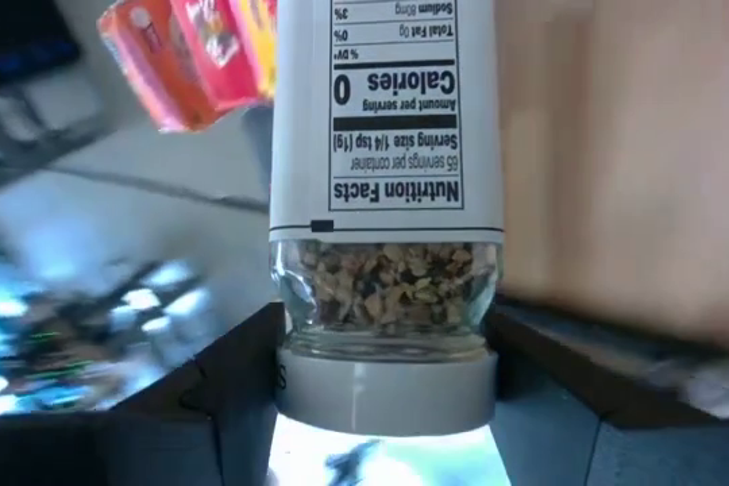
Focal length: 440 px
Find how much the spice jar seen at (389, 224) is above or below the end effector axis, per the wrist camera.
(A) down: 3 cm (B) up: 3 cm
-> B
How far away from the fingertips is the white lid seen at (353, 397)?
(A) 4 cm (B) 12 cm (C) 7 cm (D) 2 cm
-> A
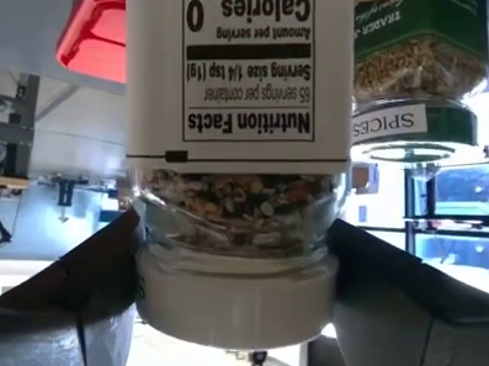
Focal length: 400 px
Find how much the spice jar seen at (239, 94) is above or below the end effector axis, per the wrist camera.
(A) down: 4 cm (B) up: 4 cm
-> B
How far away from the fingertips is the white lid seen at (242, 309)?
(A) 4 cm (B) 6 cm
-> A
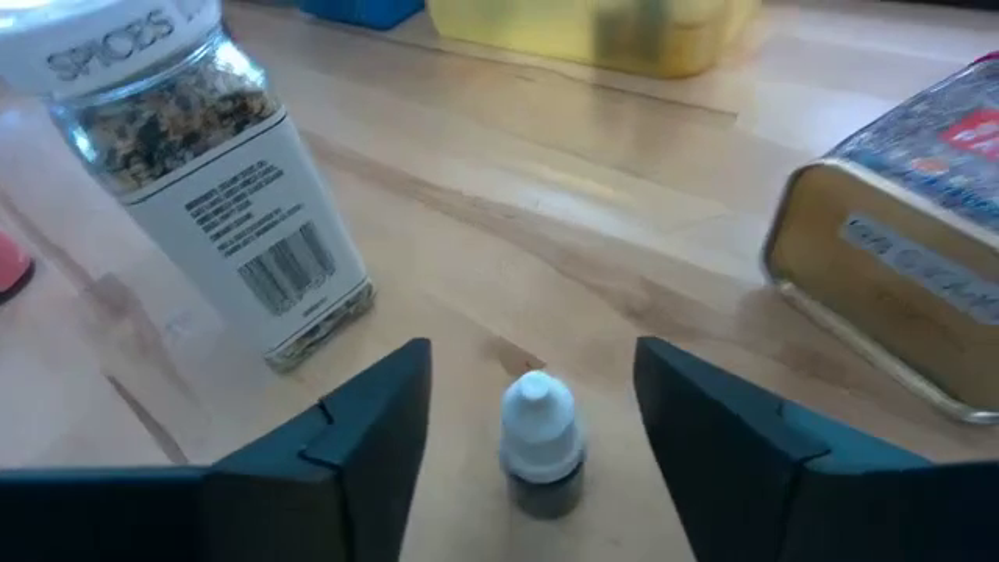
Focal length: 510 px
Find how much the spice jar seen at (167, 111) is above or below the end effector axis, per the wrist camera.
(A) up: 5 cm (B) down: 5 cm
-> A
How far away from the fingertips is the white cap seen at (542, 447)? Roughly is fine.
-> 2 cm
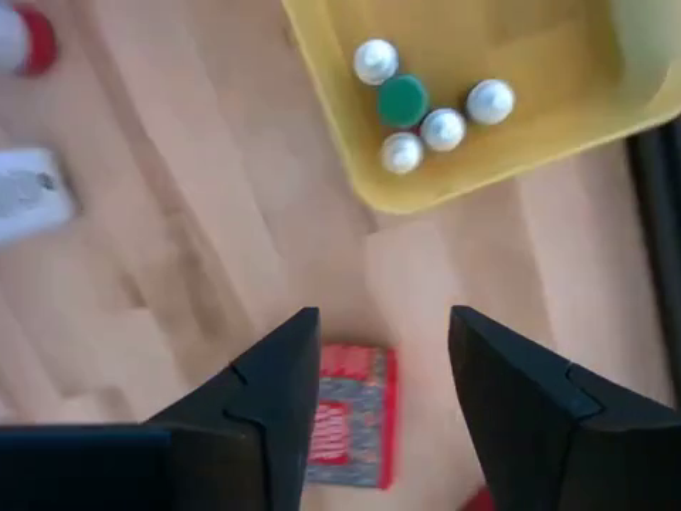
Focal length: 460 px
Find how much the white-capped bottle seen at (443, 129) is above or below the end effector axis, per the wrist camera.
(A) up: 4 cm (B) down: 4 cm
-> A
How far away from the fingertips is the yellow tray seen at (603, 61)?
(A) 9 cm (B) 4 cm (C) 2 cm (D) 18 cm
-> D
